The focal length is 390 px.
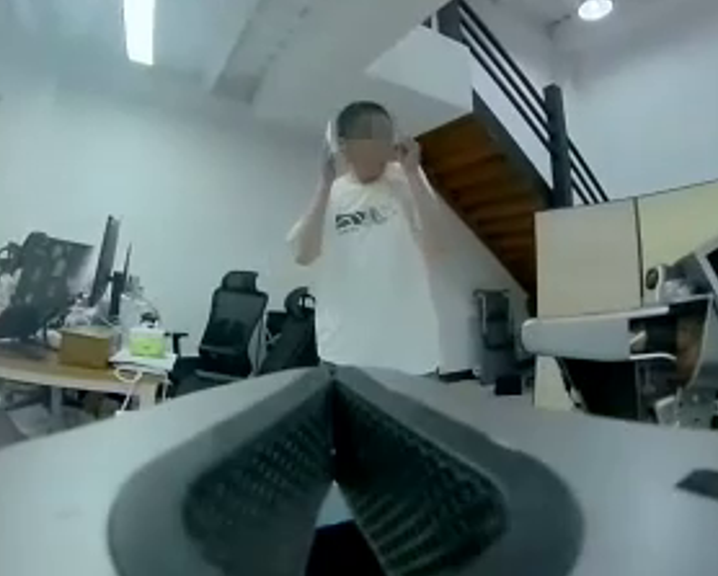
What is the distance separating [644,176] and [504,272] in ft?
10.075

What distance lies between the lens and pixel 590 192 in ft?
15.558

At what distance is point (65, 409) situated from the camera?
250.1 centimetres

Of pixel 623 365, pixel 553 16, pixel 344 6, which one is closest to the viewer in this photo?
pixel 623 365

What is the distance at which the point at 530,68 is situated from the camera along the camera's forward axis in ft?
20.749

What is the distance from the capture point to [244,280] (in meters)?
3.516

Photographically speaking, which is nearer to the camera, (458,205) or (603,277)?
(603,277)

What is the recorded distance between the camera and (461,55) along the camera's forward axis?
10.819 ft

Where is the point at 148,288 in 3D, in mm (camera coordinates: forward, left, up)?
(3521, 1998, -79)

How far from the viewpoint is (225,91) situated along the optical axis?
381.7 centimetres

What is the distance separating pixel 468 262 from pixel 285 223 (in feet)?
9.763

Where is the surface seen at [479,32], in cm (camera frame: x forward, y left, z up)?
(372.4, -144.5, 285.2)

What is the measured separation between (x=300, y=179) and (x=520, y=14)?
6148 mm

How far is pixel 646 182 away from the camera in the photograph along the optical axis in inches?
229.46

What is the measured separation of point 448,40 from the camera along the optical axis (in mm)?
3202

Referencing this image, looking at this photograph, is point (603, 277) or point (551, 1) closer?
point (603, 277)

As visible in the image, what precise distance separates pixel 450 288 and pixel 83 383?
4.978m

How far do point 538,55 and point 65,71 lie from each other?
8040 mm

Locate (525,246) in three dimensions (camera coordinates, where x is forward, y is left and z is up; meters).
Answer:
(5.710, -2.517, 0.540)

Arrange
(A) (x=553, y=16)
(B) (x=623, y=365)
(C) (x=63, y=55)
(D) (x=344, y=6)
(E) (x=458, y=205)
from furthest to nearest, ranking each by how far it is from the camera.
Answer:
(A) (x=553, y=16), (E) (x=458, y=205), (C) (x=63, y=55), (D) (x=344, y=6), (B) (x=623, y=365)

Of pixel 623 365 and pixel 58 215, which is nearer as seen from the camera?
pixel 623 365

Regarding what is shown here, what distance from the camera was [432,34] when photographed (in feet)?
10.118

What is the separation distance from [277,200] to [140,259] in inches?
62.76
